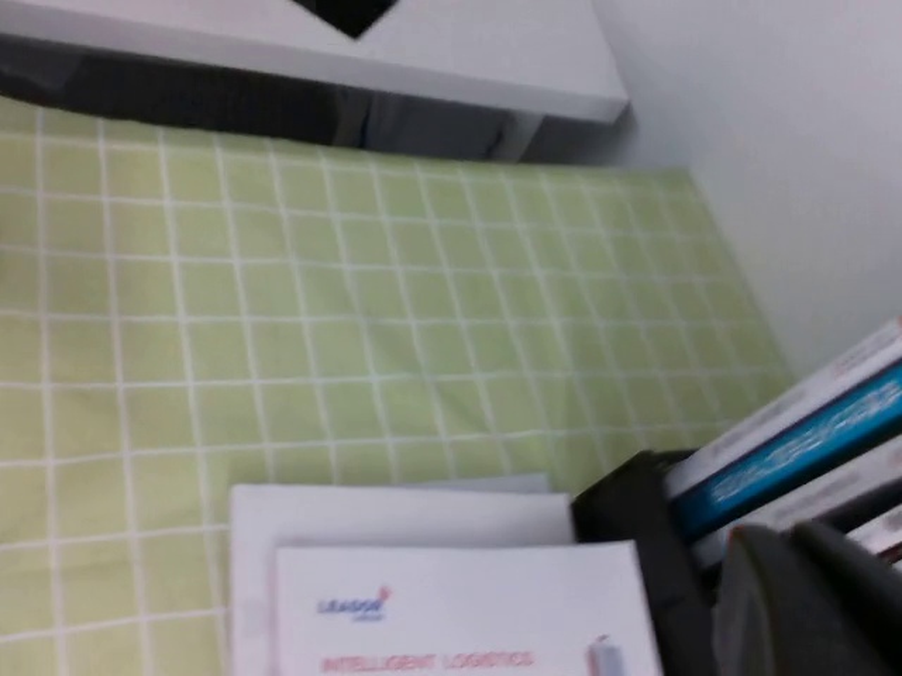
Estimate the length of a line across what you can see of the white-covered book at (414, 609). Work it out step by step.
Real size ~ 22.1 cm
Opposite edges: (276, 609), (647, 609)
Size in the image = 647 - 276 = 371 px
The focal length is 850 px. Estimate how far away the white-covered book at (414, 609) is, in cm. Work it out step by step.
Distance from the camera = focal length * real size / size in the image = 850 * 22.1 / 371 = 50.6 cm
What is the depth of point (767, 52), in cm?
75.3
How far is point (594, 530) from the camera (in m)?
0.56
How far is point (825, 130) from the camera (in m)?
0.70
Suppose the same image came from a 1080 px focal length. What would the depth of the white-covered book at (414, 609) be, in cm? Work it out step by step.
Distance from the camera = focal length * real size / size in the image = 1080 * 22.1 / 371 = 64.3 cm
